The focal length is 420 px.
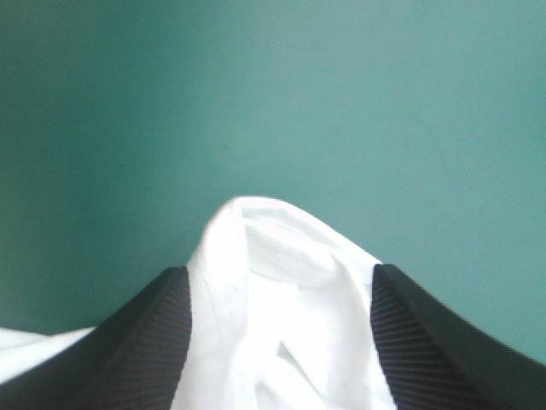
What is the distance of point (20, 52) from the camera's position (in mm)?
195

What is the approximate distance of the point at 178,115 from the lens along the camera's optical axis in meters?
0.195

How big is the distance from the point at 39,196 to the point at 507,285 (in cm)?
21.6

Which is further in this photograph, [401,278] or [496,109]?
[496,109]

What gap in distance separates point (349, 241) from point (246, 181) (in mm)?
55

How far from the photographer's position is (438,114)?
7.86 inches

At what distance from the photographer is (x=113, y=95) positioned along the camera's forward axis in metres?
0.195

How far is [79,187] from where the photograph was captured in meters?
0.191

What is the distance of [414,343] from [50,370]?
7.0cm

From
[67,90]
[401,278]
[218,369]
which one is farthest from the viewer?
[67,90]

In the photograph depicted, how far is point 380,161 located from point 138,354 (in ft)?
0.474

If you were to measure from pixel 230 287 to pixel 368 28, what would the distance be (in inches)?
5.31

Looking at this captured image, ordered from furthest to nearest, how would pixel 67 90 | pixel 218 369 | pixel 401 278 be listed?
1. pixel 67 90
2. pixel 218 369
3. pixel 401 278

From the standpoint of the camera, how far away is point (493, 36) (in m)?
0.203

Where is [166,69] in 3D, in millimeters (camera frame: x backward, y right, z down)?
(-197, -49, -54)

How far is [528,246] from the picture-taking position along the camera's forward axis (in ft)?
0.646

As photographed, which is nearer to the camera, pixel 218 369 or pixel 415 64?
pixel 218 369

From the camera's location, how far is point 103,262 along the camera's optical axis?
19.0 cm

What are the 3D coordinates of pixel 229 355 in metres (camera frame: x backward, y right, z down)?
(-0.161, -0.016, 0.065)

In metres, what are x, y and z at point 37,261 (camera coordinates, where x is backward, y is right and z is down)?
(-0.189, -0.104, 0.034)

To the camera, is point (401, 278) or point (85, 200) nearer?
point (401, 278)

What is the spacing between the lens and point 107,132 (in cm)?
19.4

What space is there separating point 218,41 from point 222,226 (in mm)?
87
